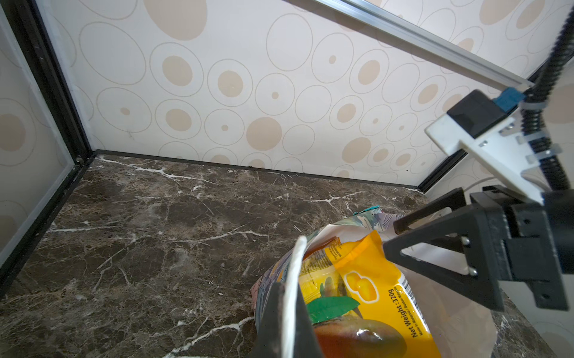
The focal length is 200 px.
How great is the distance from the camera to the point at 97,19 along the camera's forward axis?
13.92 inches

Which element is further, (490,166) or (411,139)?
(411,139)

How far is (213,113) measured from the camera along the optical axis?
512 mm

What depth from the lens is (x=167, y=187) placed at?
47.4 centimetres

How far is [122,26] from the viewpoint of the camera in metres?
0.37

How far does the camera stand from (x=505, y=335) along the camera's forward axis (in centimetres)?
49.4

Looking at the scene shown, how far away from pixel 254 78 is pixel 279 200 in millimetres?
297

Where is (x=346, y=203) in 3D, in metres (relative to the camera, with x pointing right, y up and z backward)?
(0.201, -0.071, -0.644)

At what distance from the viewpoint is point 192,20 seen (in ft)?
1.25

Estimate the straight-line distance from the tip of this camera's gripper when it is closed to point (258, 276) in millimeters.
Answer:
338

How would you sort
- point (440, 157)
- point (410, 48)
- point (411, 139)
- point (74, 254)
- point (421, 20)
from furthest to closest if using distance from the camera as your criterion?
point (440, 157)
point (411, 139)
point (410, 48)
point (421, 20)
point (74, 254)

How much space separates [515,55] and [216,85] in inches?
32.67

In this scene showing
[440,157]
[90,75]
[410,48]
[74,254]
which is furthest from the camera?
[440,157]

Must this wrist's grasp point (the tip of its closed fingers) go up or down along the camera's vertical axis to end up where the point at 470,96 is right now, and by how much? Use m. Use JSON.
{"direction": "up", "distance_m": 0.114}

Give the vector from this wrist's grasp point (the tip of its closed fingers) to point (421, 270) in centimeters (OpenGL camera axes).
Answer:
(11.8, -2.2, -7.7)

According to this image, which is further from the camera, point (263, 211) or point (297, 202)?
point (297, 202)

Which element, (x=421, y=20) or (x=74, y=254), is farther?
(x=421, y=20)

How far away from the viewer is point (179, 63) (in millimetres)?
424

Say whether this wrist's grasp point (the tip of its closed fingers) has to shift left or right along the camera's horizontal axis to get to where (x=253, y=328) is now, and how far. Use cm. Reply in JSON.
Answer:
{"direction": "left", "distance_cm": 5.2}

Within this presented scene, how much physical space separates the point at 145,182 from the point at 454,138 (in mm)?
555

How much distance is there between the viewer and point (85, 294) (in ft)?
0.99

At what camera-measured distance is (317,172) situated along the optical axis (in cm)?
73.5

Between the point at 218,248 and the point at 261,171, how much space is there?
0.26 m

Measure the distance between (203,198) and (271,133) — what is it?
0.25 metres

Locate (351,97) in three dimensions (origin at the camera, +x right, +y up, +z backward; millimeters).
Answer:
(187, 216, -560)

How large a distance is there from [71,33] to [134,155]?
0.802 ft

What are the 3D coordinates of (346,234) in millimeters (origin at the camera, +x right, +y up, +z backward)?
(74, -62, -240)
